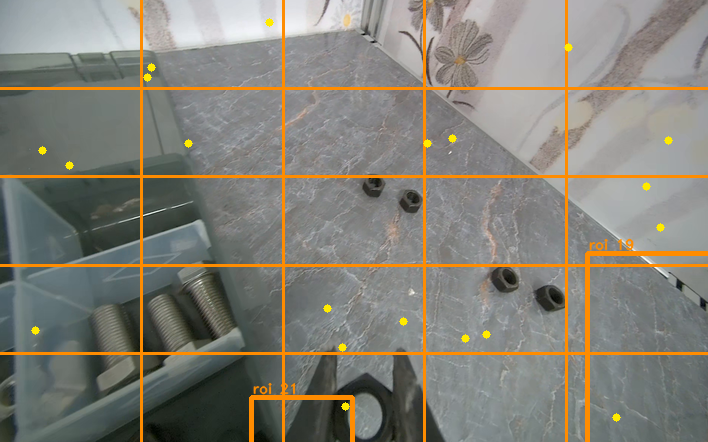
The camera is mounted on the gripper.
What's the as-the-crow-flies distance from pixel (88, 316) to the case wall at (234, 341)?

Pixel (88, 316) and the case wall at (234, 341) sit about 9.5 cm from each other.

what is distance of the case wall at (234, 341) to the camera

The case wall at (234, 341) lies at roughly 12.8 cm from the camera.

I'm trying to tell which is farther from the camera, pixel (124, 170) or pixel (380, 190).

Seen from the camera, of pixel (124, 170) and pixel (380, 190) the further one is pixel (380, 190).

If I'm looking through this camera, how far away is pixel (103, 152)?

From the lens, pixel (103, 152) is about 22.6 cm away.

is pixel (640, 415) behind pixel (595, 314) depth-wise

no

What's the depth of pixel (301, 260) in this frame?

The camera is separated from pixel (301, 260) by 21.1 cm.

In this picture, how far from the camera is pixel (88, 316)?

The camera sees pixel (88, 316) at a depth of 15.1 cm.

